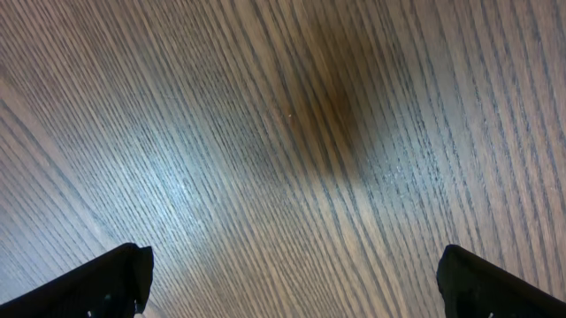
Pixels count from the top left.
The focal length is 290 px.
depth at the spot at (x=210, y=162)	6.6 inches
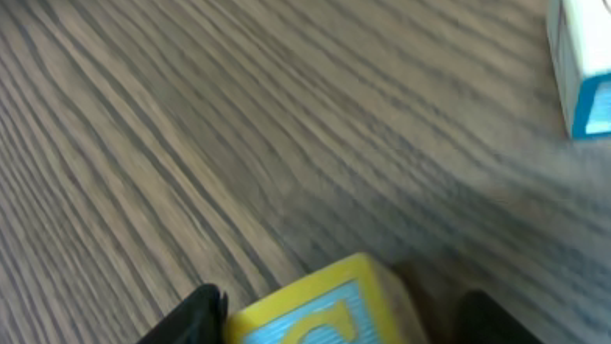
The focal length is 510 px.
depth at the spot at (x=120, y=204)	6.1 inches
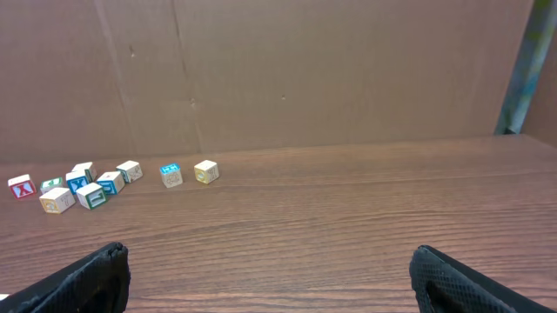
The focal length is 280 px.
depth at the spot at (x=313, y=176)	20.3 inches
